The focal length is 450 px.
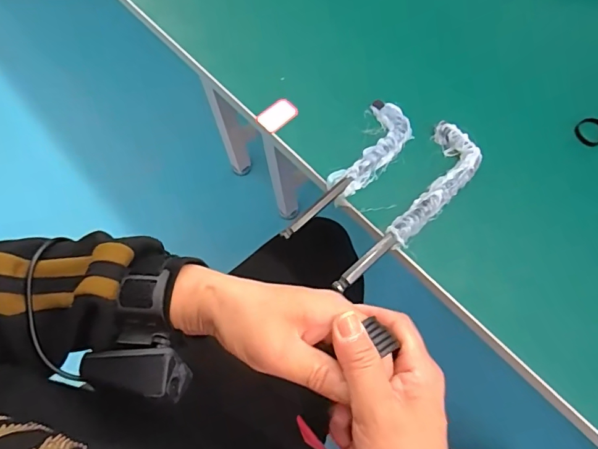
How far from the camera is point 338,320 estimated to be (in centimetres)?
26.8

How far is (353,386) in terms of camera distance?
25.1 cm

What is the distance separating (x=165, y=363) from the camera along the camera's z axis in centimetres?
27.9

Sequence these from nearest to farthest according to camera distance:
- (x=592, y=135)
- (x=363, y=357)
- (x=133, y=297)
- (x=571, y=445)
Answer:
(x=363, y=357), (x=133, y=297), (x=592, y=135), (x=571, y=445)

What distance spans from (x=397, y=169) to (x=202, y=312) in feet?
0.690

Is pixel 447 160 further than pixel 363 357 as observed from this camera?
Yes

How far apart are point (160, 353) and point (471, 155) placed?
0.290 meters

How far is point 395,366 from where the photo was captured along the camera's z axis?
27.7 centimetres

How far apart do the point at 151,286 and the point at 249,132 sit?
3.023ft

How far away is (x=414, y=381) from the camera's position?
264mm

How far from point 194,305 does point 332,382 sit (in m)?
0.101

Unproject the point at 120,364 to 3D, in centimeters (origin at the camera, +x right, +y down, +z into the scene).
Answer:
(-11.5, 9.0, 29.0)

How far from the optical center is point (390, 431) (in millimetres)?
238

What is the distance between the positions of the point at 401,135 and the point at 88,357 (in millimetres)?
302

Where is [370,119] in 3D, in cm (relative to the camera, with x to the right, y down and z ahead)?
(6.6, -9.7, 41.9)

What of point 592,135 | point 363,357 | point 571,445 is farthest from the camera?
point 571,445

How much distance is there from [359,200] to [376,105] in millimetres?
97

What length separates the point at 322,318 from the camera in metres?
0.274

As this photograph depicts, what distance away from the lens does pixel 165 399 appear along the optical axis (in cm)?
27.4

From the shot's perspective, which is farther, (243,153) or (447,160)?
(243,153)

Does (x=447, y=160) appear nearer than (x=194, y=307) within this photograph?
No

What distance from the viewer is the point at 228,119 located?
1150 millimetres

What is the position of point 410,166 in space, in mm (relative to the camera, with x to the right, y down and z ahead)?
(98, -52, 399)
